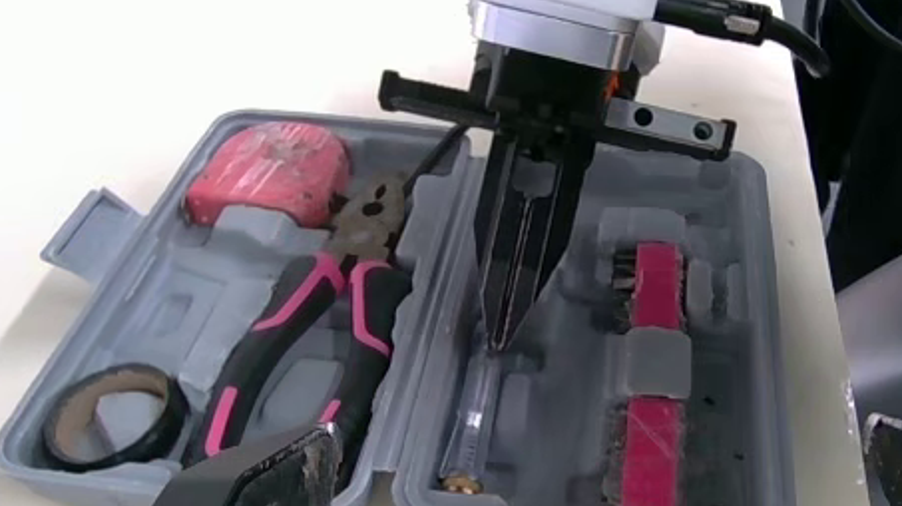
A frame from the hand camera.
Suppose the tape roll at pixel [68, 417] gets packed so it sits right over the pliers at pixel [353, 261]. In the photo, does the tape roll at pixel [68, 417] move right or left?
right

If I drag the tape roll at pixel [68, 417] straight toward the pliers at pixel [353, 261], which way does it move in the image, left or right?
right

